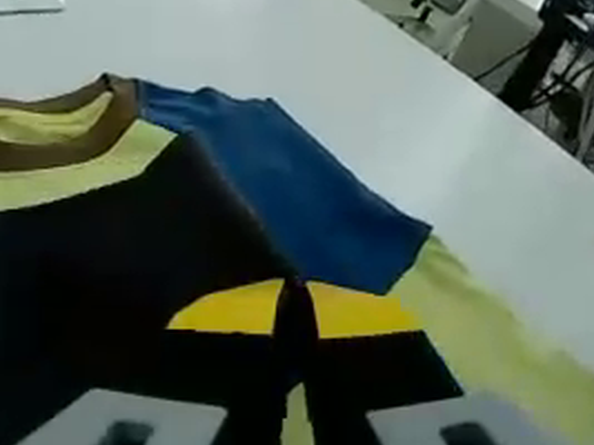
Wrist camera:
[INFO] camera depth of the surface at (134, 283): 17.6 cm
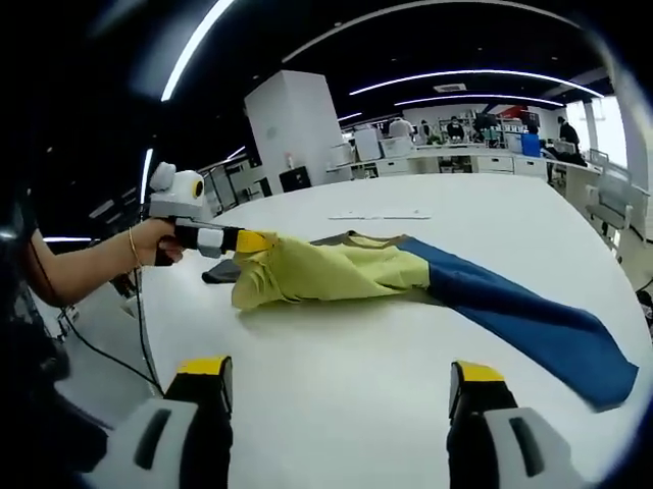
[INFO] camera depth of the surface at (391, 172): 219.8 cm
